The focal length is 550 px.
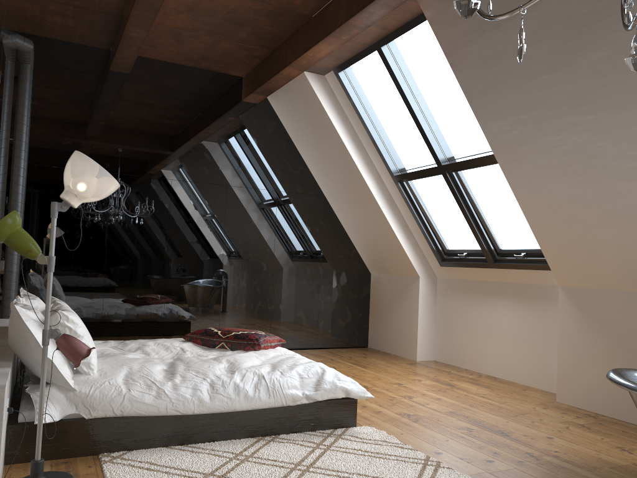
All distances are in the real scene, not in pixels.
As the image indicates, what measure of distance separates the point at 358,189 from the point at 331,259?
1.20 m

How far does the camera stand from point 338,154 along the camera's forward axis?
21.0 feet

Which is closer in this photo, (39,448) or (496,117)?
(39,448)

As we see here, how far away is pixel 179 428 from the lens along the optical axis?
3205 mm

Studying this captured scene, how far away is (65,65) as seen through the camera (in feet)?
19.4

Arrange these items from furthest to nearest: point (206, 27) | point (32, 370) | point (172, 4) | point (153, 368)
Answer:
point (206, 27)
point (172, 4)
point (153, 368)
point (32, 370)

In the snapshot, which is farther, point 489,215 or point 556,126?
point 489,215

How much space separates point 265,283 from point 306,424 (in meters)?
3.43

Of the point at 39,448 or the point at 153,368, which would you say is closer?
the point at 39,448

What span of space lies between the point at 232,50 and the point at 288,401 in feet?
13.2

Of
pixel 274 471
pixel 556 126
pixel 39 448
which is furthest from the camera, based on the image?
pixel 556 126

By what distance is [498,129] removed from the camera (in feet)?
14.2

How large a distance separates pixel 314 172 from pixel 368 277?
1625 millimetres

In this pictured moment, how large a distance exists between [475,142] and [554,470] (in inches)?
114

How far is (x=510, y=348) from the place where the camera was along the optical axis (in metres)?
5.63

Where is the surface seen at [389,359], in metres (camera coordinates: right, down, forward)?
(0.85, 1.44, 6.60)

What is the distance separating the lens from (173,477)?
273cm

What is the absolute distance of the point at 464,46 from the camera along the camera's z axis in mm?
4122

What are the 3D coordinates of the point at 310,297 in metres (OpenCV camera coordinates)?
(-0.10, 0.76, 7.17)

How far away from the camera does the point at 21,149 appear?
5.50 m

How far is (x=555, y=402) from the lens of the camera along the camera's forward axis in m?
4.76

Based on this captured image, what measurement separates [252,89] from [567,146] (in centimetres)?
377

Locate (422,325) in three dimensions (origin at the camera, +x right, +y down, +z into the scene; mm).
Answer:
(1250, 1033, 6616)
